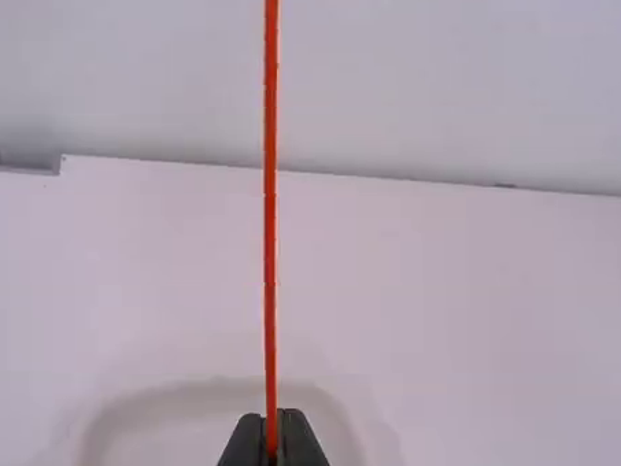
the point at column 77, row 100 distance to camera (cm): 49.8
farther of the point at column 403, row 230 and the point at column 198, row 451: point at column 403, row 230
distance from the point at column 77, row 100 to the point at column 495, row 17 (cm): 41.5
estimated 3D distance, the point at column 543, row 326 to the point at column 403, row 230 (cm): 17.0
